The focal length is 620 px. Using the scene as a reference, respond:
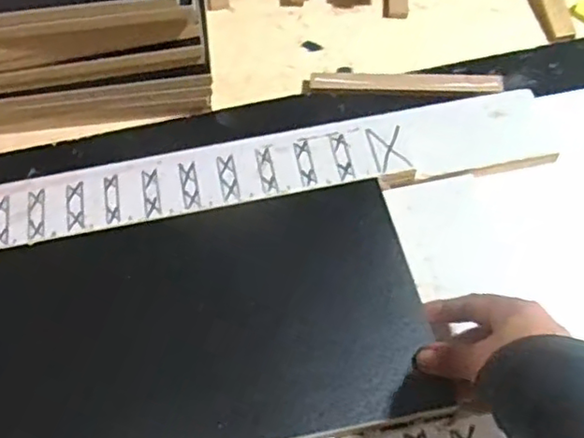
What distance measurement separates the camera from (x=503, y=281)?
487mm

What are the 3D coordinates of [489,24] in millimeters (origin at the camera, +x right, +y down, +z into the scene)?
(199, -197, 640)

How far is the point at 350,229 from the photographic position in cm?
47.3

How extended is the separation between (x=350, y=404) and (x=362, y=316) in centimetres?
6.1

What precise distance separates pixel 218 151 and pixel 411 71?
9.05 inches

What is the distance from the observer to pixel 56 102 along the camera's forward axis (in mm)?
579

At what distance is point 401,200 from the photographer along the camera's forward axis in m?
0.505

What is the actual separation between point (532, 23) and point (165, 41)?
0.369 meters

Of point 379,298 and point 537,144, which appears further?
point 537,144

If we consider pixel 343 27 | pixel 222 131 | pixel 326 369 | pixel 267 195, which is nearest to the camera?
pixel 326 369

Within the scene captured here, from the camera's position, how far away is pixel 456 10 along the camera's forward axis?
65.6 cm

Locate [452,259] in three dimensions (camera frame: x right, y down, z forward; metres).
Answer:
(0.124, 0.031, 0.487)

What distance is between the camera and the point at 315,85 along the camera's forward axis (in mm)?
605

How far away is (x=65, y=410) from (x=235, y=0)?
1.524 ft

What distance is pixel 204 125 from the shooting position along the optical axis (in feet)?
1.938

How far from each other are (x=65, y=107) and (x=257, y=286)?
280 millimetres

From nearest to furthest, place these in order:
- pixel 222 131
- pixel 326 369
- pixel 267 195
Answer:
pixel 326 369
pixel 267 195
pixel 222 131

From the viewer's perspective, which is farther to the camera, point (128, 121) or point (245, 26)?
point (245, 26)

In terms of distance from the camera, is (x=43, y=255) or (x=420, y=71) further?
(x=420, y=71)

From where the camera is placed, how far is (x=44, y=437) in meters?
0.413

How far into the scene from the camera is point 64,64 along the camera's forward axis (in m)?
0.552

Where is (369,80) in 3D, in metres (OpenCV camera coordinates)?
(0.075, -0.135, 0.613)

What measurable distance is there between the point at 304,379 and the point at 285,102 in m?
0.287
